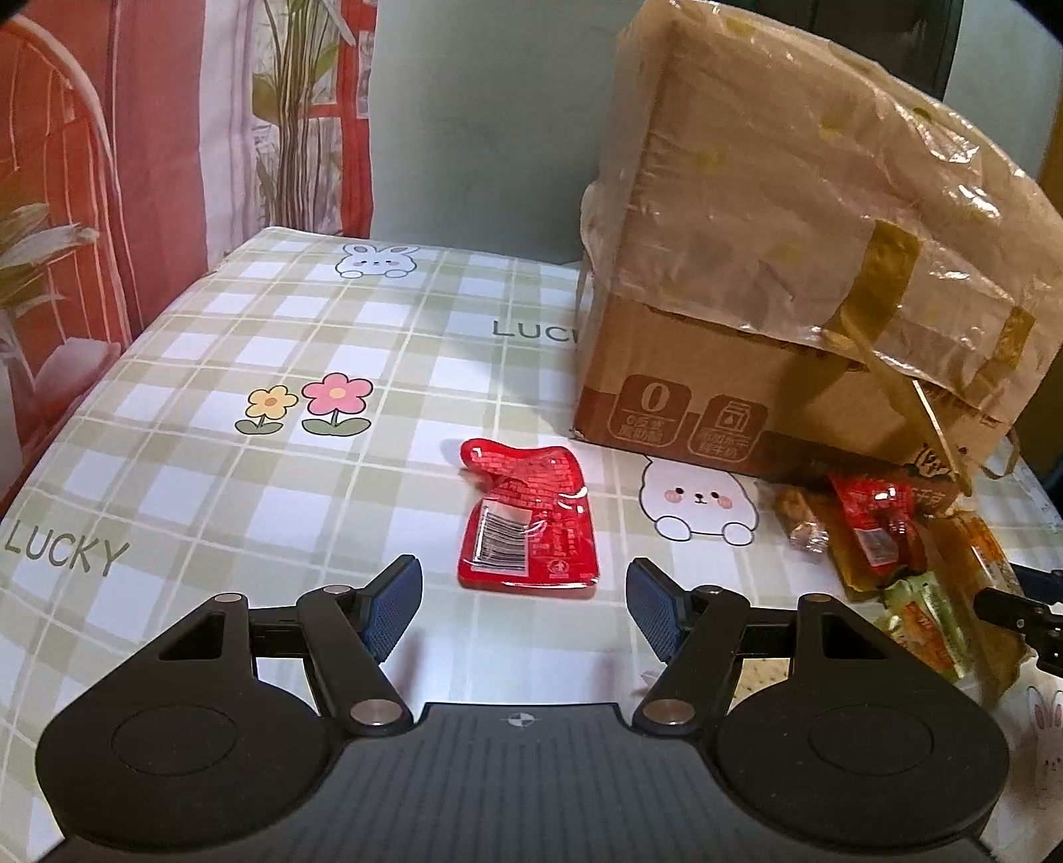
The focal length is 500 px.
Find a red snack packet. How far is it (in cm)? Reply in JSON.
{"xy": [529, 534], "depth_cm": 21.3}
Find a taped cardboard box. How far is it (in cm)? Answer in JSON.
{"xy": [776, 193], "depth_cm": 15.6}
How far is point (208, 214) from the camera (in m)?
0.367
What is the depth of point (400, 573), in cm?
12.3
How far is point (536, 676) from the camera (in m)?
0.172
